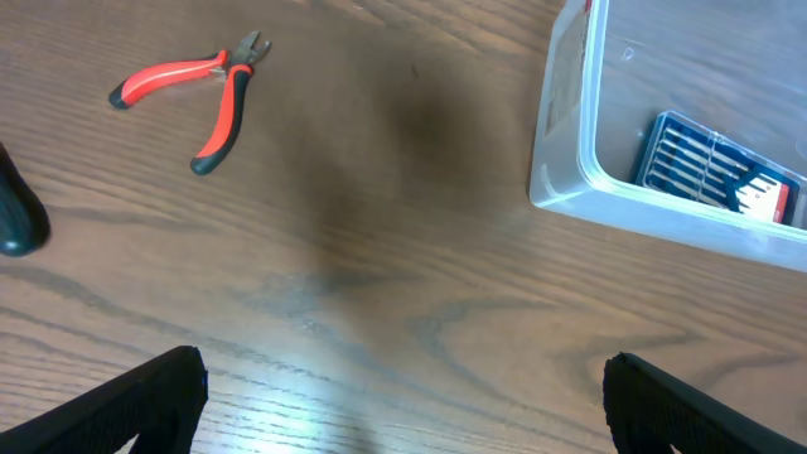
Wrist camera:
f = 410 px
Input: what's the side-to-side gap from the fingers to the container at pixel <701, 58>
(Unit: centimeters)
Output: right 25.2 centimeters
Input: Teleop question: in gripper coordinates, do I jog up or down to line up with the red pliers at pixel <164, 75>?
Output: up
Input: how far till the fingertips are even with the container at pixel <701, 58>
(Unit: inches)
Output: 12.0 inches
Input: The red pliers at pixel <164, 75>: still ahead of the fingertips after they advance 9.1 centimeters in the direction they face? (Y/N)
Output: Y
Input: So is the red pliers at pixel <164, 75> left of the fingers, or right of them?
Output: left
